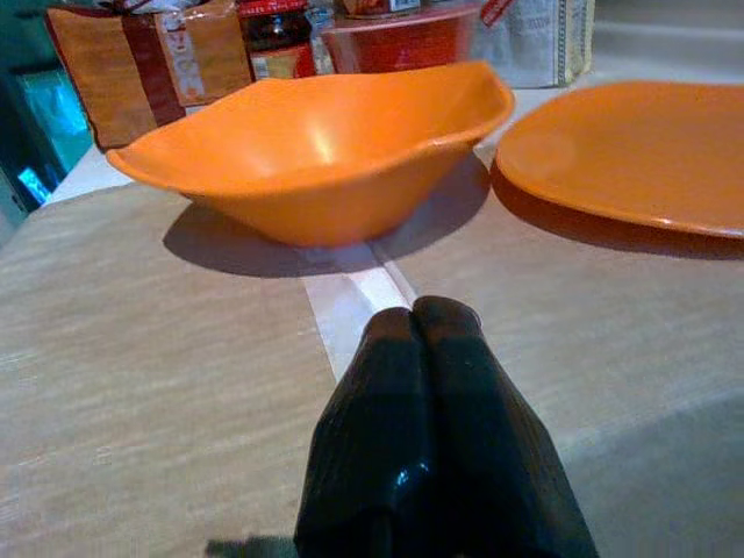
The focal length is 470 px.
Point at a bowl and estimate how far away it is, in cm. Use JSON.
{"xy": [323, 159], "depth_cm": 29.2}
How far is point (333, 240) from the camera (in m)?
0.213
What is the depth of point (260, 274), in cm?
21.7
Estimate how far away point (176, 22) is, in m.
0.399
